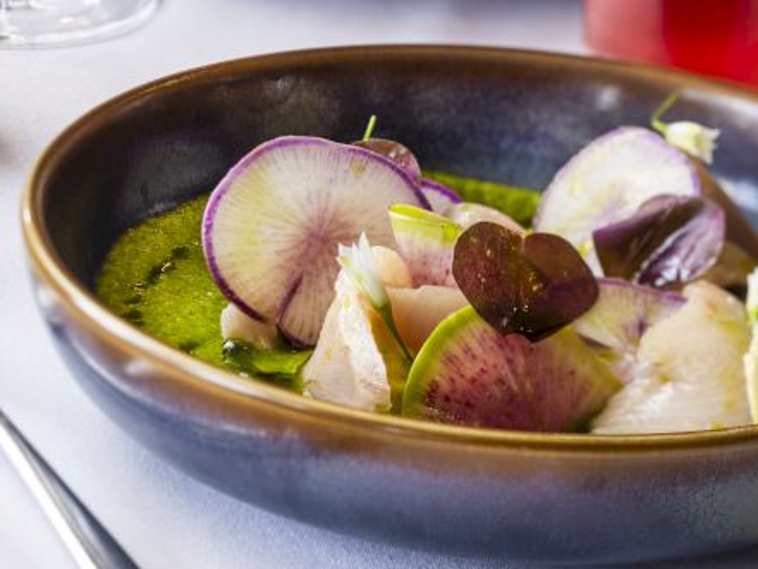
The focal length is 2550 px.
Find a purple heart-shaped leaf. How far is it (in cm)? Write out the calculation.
Pixel: (523, 279)
Edges: (454, 253), (592, 305)
Apparent size = √((592 − 454)² + (305 − 253)²) = 147 px
Real size ≈ 3.1 cm
Distance from the camera = focal length × real size / apparent size = 2550 × 3.1 / 147 = 53.8 cm
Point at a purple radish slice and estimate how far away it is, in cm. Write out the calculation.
Pixel: (298, 226)
Edges: (227, 296), (370, 152)
Apparent size = √((370 − 227)² + (296 − 152)²) = 203 px
Real size ≈ 4.4 cm
Distance from the camera = focal length × real size / apparent size = 2550 × 4.4 / 203 = 55.3 cm
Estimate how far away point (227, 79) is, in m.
0.614
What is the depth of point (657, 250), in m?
0.595
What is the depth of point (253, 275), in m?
0.549
